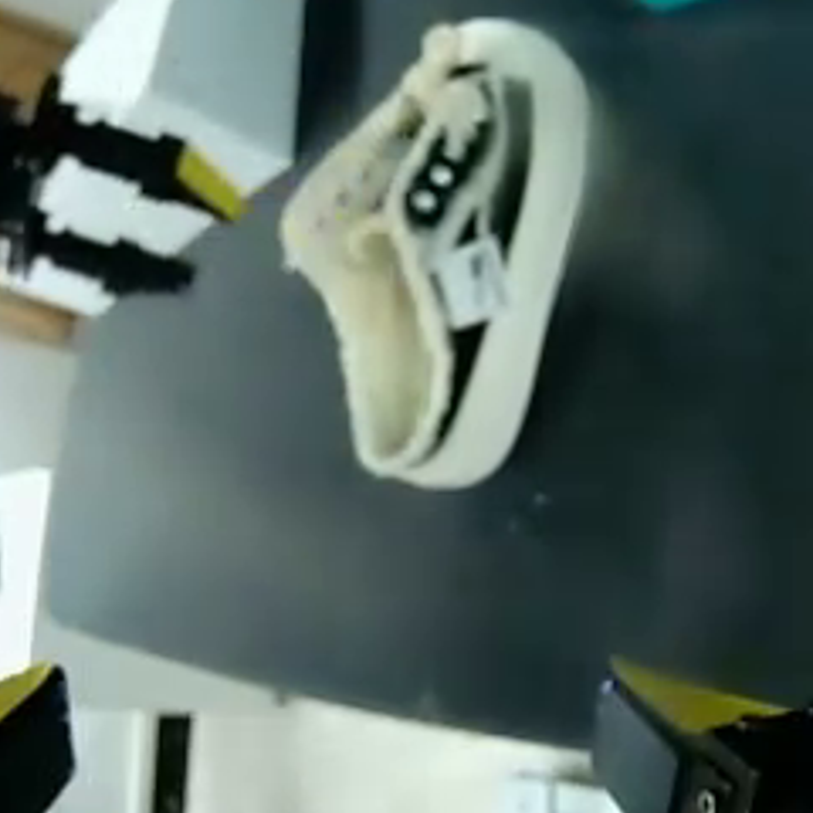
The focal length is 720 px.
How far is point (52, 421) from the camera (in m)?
1.61
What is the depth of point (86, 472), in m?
0.74
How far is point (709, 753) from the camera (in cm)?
6.9
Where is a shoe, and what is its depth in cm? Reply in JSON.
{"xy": [455, 248], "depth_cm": 30.8}
